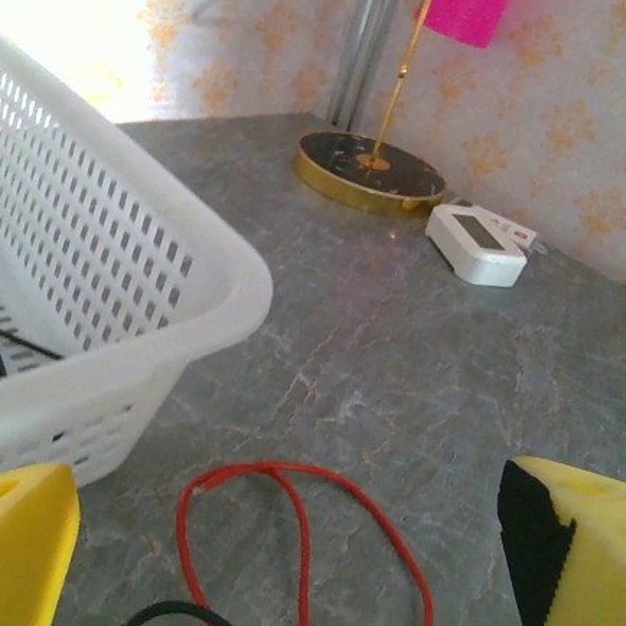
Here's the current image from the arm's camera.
**From end to end, how long is the small white clock seen at [481, 254]? Give it in cm.**
9.3 centimeters

**I want to know how far the small white clock seen at [481, 254] is from the patterned wallpaper seen at [593, 127]. Give it in cm.**
23.5 centimeters

**How far away from the viewer does the white basket seen at [97, 257] sit? Give it in cm.**
25.4 centimeters

